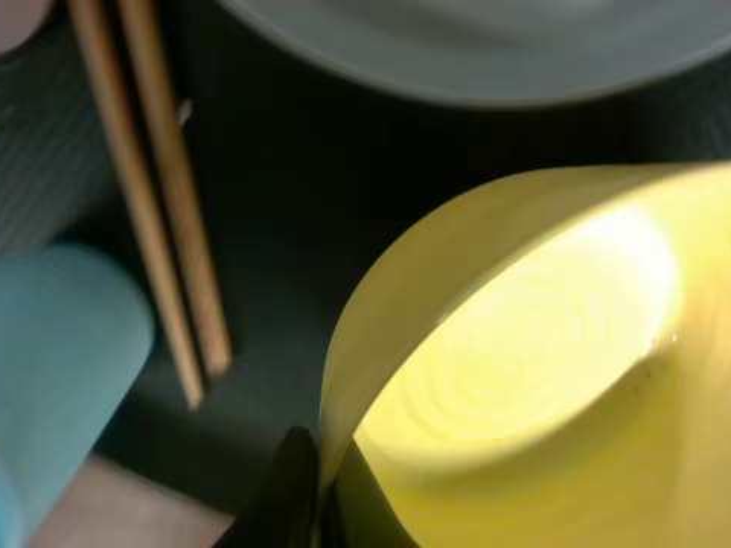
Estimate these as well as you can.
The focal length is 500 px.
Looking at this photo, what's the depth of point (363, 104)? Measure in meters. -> 0.140 m
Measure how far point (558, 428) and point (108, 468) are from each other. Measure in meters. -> 0.187 m
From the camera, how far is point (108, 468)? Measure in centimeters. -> 21.2 cm
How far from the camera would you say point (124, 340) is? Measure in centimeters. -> 15.1 cm
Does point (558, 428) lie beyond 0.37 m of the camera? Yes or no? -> No
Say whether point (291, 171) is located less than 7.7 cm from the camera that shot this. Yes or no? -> No
